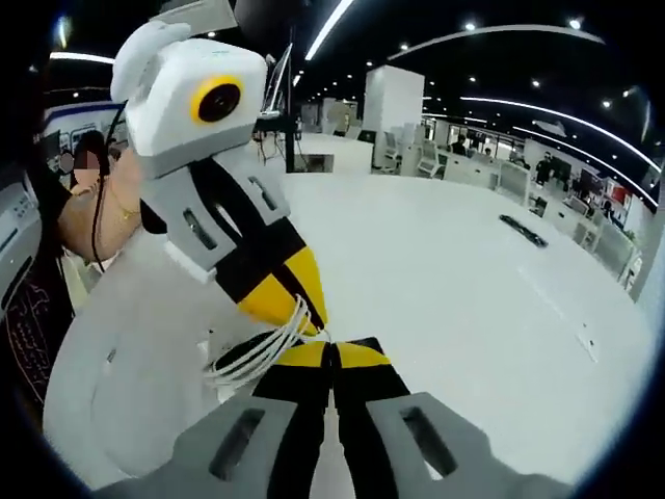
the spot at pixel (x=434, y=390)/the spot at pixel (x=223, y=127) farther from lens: the spot at pixel (x=434, y=390)
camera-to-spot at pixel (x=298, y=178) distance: 56.8 centimetres
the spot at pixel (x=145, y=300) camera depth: 16.4 centimetres
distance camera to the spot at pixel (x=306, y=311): 13.0 centimetres
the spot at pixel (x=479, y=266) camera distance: 25.5 centimetres
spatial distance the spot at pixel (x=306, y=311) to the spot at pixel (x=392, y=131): 457.3 centimetres
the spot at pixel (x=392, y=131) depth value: 383.4 centimetres
